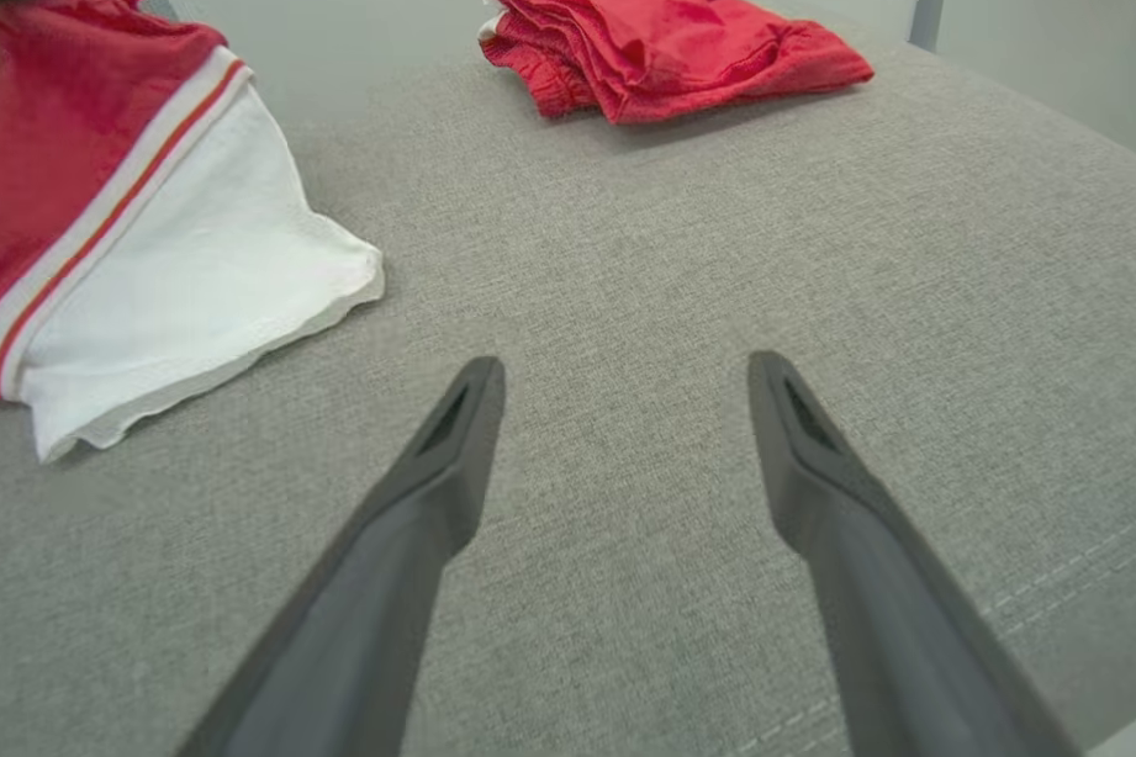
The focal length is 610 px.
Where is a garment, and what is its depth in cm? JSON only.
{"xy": [638, 45], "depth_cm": 26.5}
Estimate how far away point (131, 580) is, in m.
0.172
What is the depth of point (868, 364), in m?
0.200
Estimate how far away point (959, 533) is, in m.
0.168
